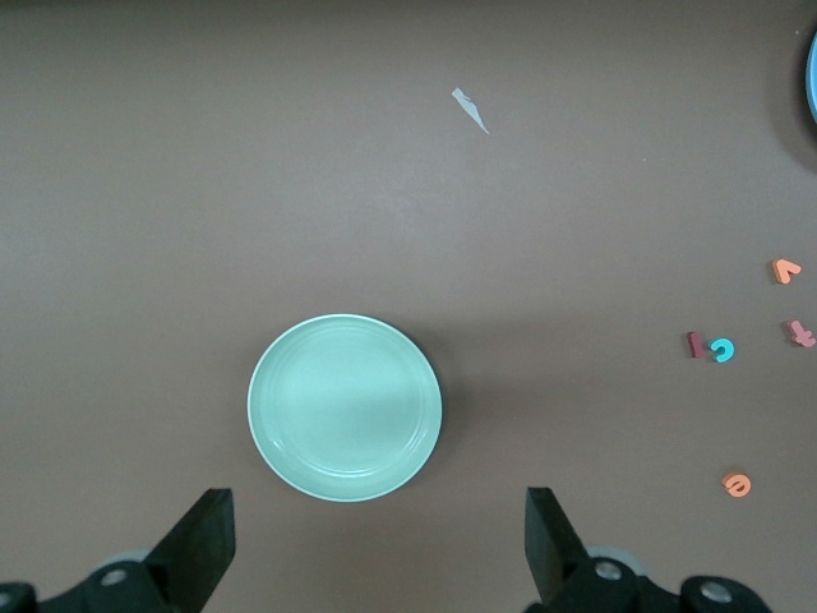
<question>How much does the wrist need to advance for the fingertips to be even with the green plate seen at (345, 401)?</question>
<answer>Approximately 35.2 cm.</answer>
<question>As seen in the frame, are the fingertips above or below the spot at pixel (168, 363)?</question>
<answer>Below.</answer>
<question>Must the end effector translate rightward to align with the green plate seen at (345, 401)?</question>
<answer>no</answer>
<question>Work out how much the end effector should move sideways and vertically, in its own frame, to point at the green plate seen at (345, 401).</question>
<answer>6.1 cm left; 6.3 cm down.</answer>
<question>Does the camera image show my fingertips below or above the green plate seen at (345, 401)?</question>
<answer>Below.</answer>
